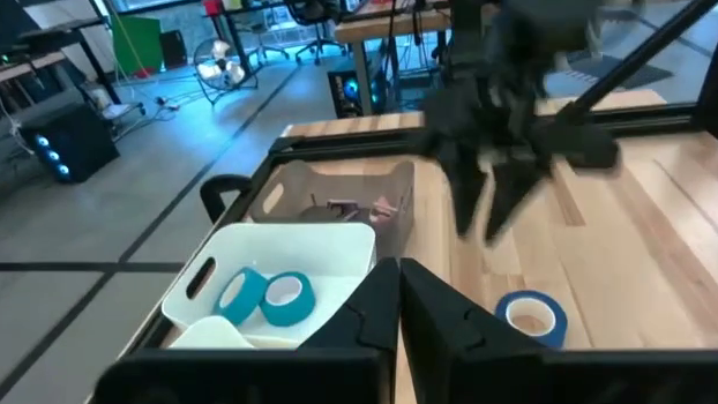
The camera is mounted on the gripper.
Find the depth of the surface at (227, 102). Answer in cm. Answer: It's 395.5 cm away.
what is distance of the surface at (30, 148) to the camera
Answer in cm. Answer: It's roughly 282.9 cm from the lens.
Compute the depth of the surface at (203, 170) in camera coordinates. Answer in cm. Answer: Roughly 276.3 cm.
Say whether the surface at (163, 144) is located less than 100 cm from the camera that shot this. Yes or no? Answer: no
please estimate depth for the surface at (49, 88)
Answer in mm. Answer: About 3197 mm.
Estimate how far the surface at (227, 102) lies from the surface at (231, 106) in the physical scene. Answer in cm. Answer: They're about 21.0 cm apart.
